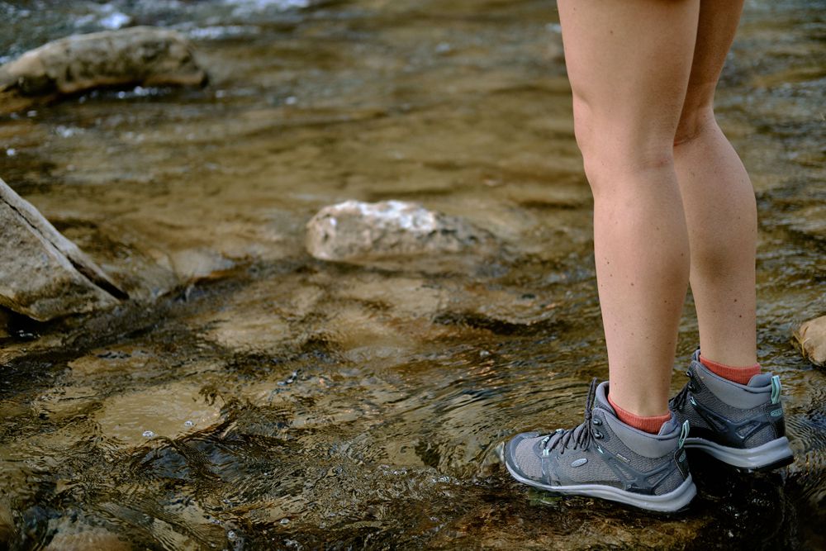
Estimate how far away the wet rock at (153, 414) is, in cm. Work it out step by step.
Opposite edges: (98, 427), (225, 400)
True size ≈ 31.9 cm
Size in the image = √((225 - 98)² + (427 - 400)²) = 130 px
Focal length ≈ 810 px
Distance = focal length · true size / size in the image = 810 · 31.9 / 130 = 198.8 cm
